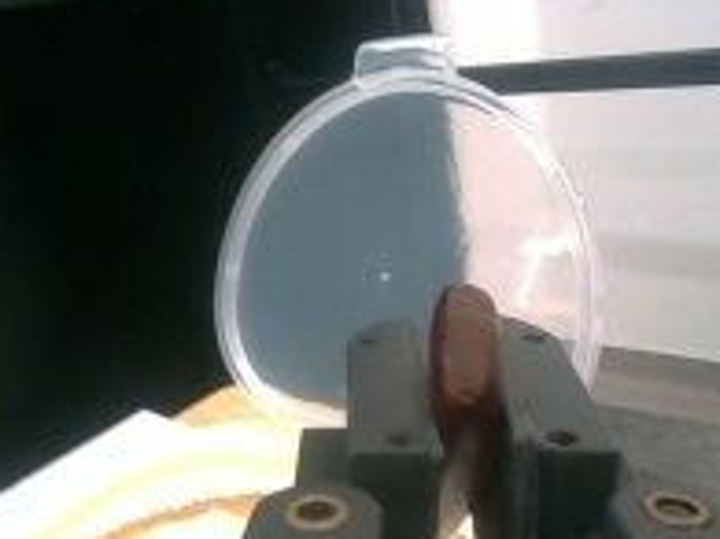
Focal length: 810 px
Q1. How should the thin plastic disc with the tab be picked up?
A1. Gently, by its rim or tab

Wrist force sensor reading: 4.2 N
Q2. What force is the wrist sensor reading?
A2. The wrist force sensor reads 4.2 N.

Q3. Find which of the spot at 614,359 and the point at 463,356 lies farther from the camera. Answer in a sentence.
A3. The spot at 614,359 is more distant.

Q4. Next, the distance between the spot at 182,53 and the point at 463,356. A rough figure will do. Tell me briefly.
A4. Close to 1.5 m.

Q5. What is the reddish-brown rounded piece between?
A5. The dark grey gripper parts

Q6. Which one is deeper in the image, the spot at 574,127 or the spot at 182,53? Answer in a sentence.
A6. The spot at 574,127 is farther.

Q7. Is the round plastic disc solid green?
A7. No, it is clear and see-through

